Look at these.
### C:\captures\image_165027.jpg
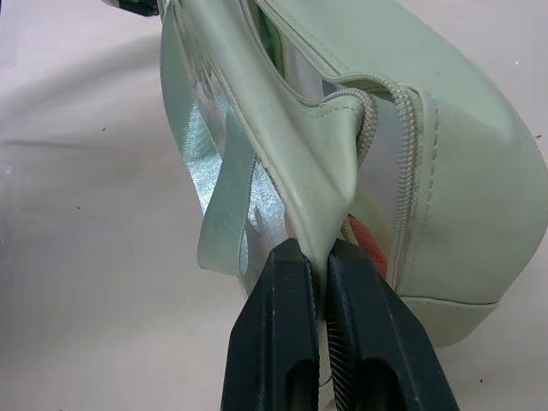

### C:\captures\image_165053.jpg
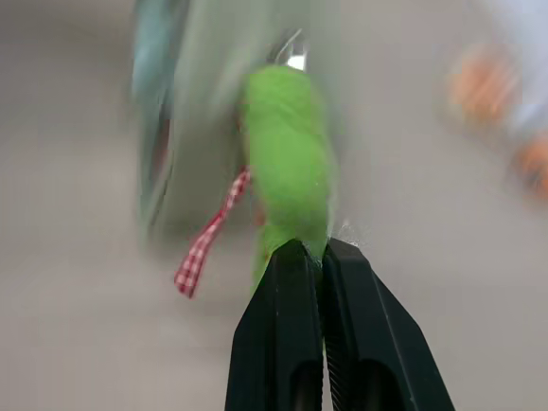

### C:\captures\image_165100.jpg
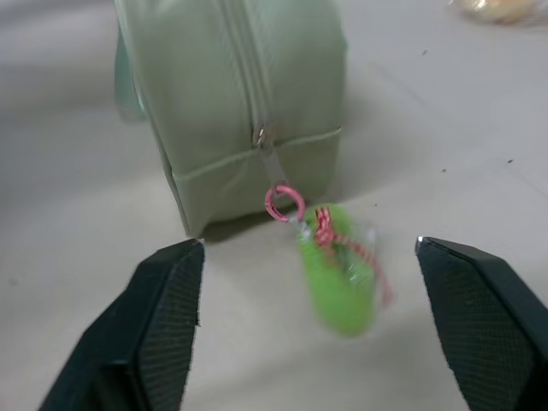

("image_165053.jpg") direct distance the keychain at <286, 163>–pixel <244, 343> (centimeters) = 5.0
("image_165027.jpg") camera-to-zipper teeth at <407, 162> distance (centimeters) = 8.5
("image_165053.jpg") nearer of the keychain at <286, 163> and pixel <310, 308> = pixel <310, 308>
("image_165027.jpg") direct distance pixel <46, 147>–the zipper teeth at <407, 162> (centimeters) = 34.6
